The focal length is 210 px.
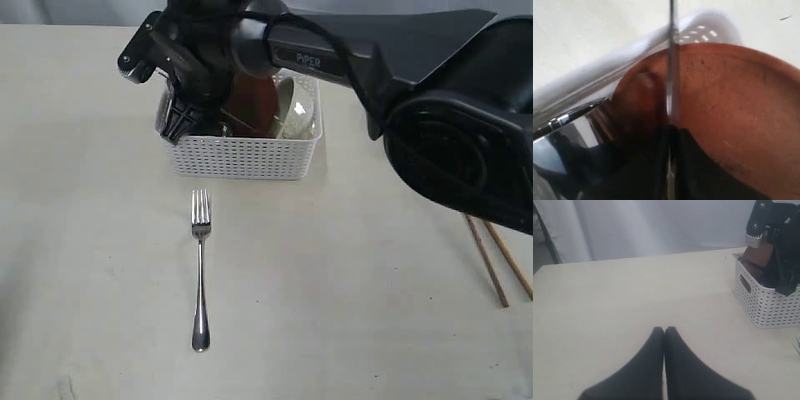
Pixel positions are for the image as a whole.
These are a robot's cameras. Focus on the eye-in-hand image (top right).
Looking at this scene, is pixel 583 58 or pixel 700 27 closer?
pixel 583 58

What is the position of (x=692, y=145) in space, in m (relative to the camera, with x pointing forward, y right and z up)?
(0.095, 0.012, -0.025)

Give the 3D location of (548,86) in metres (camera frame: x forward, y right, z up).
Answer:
(0.153, -0.087, 0.005)

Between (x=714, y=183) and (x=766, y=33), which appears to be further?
(x=766, y=33)

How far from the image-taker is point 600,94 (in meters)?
0.169

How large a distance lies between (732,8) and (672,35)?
8.2cm

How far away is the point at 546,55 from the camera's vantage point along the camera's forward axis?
15.3 cm

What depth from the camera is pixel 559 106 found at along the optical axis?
15.6 centimetres

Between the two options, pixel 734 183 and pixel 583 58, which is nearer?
pixel 734 183

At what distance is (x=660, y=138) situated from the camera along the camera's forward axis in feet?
0.331

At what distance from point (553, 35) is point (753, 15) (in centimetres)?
21.0

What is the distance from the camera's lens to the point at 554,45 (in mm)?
156

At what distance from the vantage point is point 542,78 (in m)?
0.152

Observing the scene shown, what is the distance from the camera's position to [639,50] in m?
0.183

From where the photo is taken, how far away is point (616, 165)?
0.362ft

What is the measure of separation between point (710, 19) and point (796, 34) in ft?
0.445

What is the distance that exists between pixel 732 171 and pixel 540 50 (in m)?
0.153
